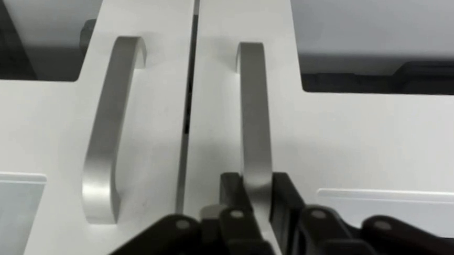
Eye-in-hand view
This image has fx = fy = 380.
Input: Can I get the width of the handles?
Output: 1.3 centimeters
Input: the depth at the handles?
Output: 18.2 centimeters
